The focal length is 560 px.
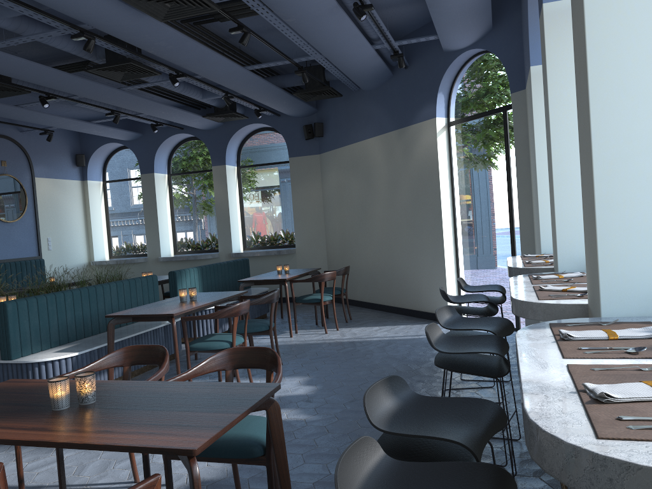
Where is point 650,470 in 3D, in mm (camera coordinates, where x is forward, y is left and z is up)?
(867, -498, -347)

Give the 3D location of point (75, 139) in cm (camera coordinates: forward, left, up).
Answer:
(1165, 517, 216)

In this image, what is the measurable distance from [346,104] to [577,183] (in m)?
6.18

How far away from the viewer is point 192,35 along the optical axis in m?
6.95

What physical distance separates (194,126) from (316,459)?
8161mm

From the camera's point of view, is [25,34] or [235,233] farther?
[235,233]

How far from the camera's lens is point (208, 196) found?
11502mm

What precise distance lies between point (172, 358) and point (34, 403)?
4.15 m

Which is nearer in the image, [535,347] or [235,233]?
[535,347]

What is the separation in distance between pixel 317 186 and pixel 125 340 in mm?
5427

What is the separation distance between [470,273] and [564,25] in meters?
4.17

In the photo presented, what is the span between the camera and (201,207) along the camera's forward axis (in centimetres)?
1156

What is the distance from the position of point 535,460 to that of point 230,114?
9392 mm

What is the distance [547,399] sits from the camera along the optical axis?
1.20 metres

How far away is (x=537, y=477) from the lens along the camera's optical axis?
296 cm

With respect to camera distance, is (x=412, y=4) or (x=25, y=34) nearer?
(x=25, y=34)

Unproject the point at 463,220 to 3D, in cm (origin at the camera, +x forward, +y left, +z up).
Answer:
(730, -177, 31)

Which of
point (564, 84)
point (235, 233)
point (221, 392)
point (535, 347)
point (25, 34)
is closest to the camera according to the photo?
point (535, 347)

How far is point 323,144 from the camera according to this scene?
10054mm

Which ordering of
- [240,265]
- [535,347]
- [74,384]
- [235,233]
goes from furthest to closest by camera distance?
[235,233]
[240,265]
[74,384]
[535,347]

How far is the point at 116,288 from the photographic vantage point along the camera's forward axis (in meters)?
6.11

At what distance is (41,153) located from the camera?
1075cm

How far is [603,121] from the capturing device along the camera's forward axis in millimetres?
2004
